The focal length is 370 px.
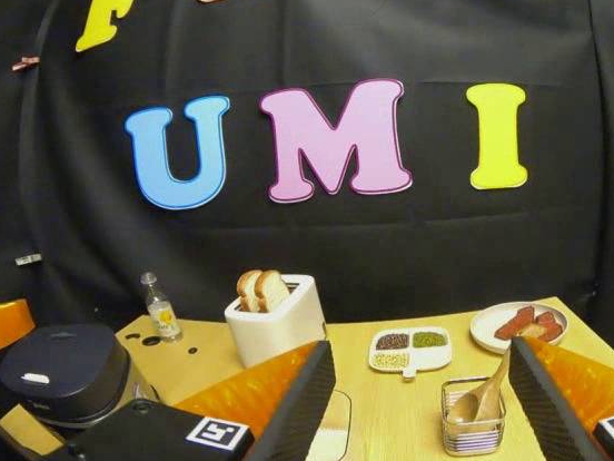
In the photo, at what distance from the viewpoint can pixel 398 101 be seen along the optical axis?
0.81 meters

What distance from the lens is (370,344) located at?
695 millimetres

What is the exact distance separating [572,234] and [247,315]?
90.8 cm

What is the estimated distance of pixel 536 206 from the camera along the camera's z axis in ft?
2.71

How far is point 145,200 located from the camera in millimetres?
949

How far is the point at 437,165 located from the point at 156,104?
0.80 metres

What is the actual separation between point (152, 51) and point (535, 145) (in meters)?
1.16

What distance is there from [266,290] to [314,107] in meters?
0.51

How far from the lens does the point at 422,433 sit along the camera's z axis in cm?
42.1

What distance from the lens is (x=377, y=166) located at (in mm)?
855

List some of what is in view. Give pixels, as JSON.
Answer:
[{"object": "white button", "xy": [37, 379]}, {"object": "wire chopstick holder", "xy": [474, 430]}]

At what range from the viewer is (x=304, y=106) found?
845 millimetres

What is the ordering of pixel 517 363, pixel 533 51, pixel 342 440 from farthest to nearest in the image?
pixel 533 51, pixel 342 440, pixel 517 363

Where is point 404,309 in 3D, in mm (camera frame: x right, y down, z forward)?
(252, 247, 924)

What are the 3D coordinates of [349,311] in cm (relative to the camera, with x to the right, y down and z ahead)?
(10.6, 25.0, 94.6)

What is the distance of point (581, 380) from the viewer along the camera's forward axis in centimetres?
8.0

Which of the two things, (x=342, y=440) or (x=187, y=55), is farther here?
(x=187, y=55)

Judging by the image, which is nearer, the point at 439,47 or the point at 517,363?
the point at 517,363
